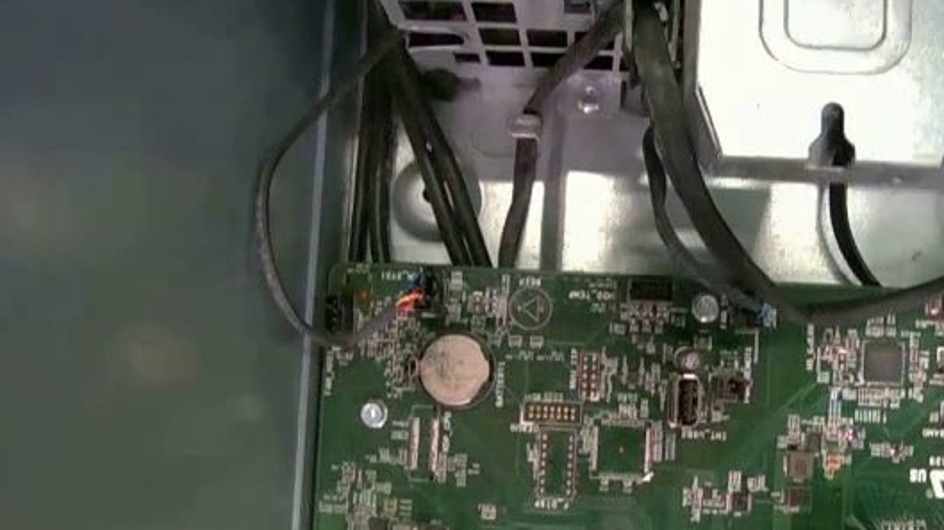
Q: Teleop here, how wide is the coin battery so I can set the jaws? Round it. Answer in a sentence.
A: To fit around the coin battery, the fingers should spread 0.02 metres.
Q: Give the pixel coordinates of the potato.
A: I'd need a view that shows the potato, and this one doesn't.
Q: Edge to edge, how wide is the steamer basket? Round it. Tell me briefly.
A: This photo doesn't show any steamer basket.
Q: Give a pixel on the green motherboard, and its distance along the optical axis in m.
A: [712, 473], 0.20 metres
